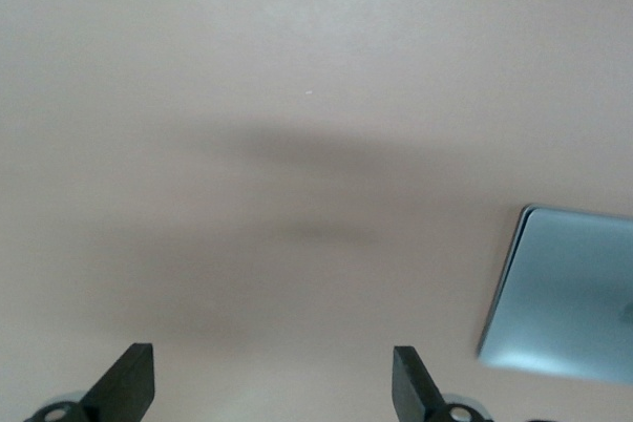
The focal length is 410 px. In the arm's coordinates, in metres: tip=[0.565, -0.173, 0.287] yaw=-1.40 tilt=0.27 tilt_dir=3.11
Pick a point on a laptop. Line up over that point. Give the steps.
Laptop: at (566, 299)
Where the gripper would land: (304, 164)
Offset right in the picture ≈ 0.303 m
Offset up in the picture ≈ -0.162 m
Picture right, in the arm's axes = (cos(yaw), sin(yaw)) = (cos(-1.40), sin(-1.40)) = (0.170, -0.985)
Picture up, in the arm's axes = (-sin(yaw), cos(yaw)) = (0.985, 0.170)
Move = offset right × picture right + offset up × picture up = 0.303 × (0.170, -0.985) + (-0.162) × (0.985, 0.170) = (-0.108, -0.326) m
New position = tip + move = (0.565, -0.173) + (-0.108, -0.326) = (0.457, -0.499) m
Distance to move = √((-0.108)² + (-0.326)²) = 0.343 m
Lined up to begin with (within 0.02 m)? 0.343 ≥ 0.02, so no
